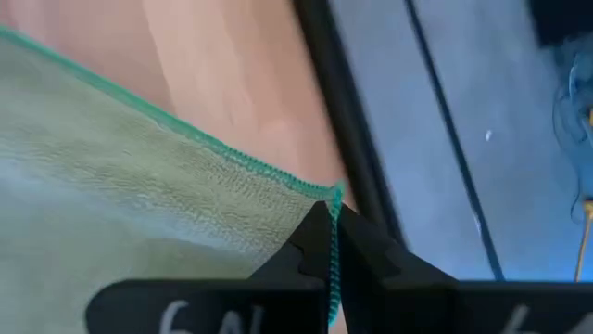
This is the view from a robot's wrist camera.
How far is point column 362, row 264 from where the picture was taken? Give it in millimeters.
It's 64 millimetres away.
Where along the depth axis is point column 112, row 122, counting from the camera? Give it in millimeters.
That's 148 millimetres.
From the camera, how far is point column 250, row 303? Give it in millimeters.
Somewhere near 35 millimetres.
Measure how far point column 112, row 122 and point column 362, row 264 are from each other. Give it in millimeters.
About 141 millimetres.
